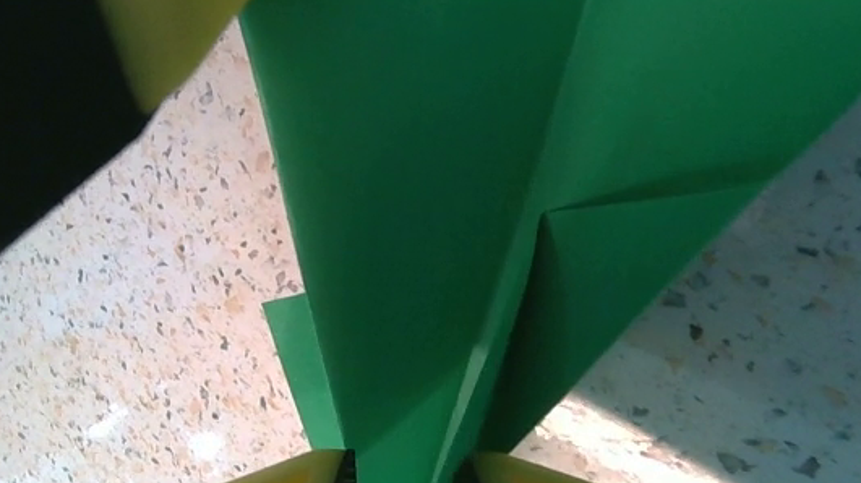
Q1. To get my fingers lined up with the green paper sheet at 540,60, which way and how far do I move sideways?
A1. Best guess: 19mm to the right.

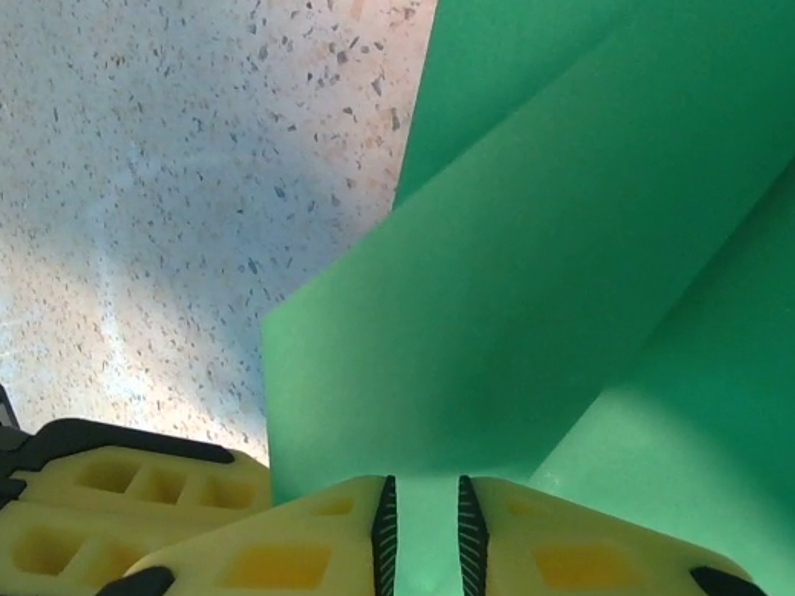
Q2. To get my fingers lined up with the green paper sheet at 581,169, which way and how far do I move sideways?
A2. Best guess: 23mm to the right.

